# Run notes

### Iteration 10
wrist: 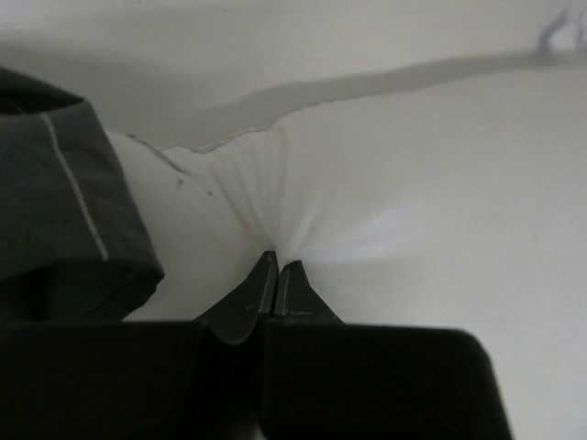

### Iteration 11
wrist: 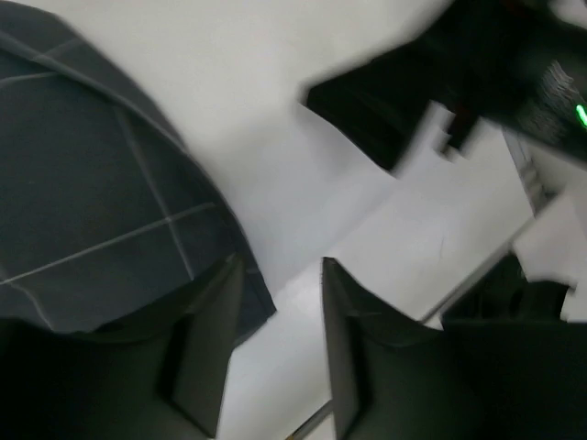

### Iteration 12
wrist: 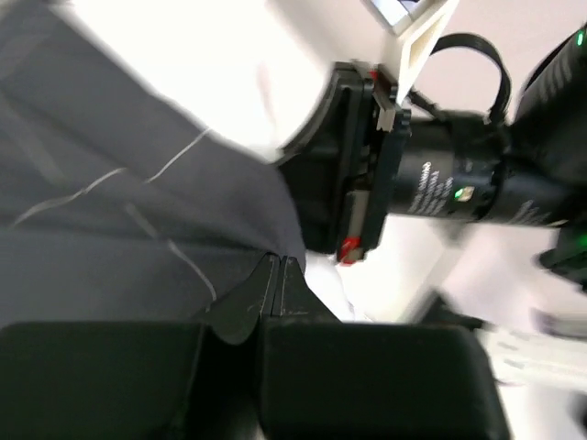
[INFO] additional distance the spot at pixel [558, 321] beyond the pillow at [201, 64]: 20 cm.
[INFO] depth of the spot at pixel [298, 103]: 62 cm.
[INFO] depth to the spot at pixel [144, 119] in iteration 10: 19 cm.
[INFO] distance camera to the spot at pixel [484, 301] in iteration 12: 71 cm.
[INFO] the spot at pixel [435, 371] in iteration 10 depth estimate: 3 cm.
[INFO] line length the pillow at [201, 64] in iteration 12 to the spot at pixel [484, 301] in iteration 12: 68 cm.
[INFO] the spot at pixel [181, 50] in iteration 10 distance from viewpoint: 20 cm.
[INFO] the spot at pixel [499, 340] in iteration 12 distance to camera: 46 cm.
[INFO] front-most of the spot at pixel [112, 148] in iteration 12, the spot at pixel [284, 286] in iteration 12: The spot at pixel [284, 286] in iteration 12.
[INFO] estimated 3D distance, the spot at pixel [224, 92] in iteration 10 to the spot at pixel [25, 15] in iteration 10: 10 cm.
